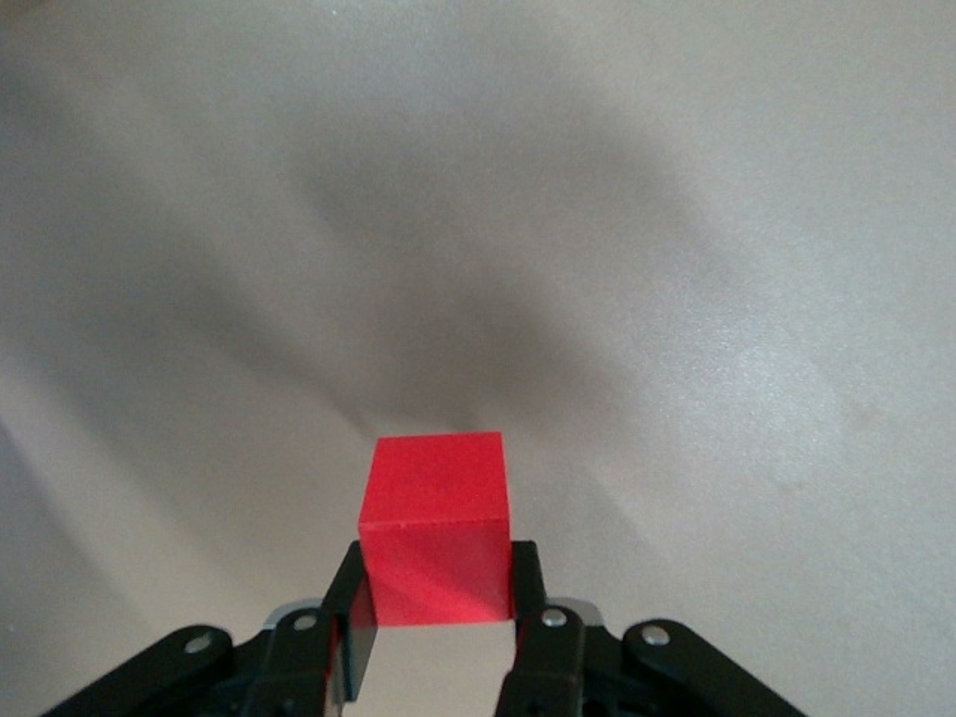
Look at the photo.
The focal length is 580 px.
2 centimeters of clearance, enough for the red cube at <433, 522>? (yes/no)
no

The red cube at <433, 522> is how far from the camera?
12.7 centimeters

